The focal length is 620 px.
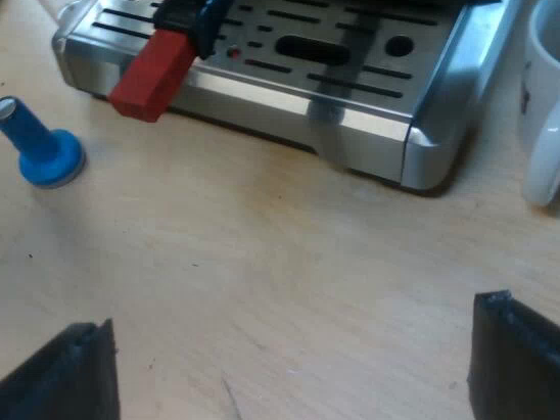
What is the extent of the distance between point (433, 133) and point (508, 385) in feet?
0.976

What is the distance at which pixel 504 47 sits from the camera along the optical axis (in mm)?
466

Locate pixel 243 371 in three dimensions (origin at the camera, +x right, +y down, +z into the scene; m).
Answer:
(-0.022, 0.099, 0.384)

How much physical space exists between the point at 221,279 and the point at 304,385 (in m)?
0.092

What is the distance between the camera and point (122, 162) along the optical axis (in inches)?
19.30

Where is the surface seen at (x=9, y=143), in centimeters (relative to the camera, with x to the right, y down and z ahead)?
(-22.6, -5.6, 52.7)

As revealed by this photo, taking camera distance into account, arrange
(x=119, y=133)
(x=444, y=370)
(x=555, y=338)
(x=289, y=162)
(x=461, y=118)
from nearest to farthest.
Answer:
1. (x=555, y=338)
2. (x=444, y=370)
3. (x=461, y=118)
4. (x=289, y=162)
5. (x=119, y=133)

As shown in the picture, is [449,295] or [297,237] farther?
[297,237]

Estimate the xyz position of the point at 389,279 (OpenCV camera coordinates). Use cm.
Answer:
(6.9, 4.4, 39.4)

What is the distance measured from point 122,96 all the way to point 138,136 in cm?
20.4

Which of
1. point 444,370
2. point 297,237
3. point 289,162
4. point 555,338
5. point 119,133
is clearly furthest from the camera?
point 119,133

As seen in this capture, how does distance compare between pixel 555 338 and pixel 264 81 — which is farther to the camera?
pixel 264 81

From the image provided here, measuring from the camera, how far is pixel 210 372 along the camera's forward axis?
388 millimetres

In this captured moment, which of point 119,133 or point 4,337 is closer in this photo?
point 4,337

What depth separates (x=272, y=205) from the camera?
0.440m

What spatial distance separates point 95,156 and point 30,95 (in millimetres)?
106

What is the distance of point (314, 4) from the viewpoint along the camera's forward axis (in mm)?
453

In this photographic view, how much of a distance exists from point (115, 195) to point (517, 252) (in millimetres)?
287

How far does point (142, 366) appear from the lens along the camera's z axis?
40.0 centimetres

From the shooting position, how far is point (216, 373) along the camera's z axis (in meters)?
0.387

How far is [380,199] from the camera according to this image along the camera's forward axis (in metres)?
0.424

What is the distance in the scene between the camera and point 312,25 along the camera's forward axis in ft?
1.448

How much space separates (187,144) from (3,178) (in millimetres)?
155
